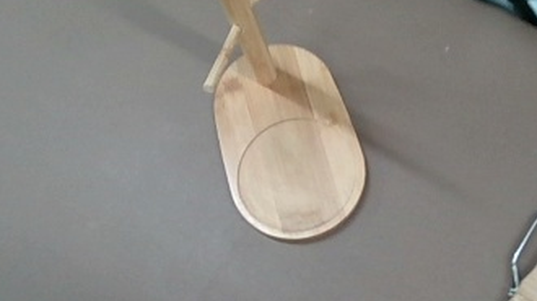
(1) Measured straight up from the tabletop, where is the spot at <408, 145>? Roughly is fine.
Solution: It's 0 in up.
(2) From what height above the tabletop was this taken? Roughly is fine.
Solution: The camera is at 23 in.
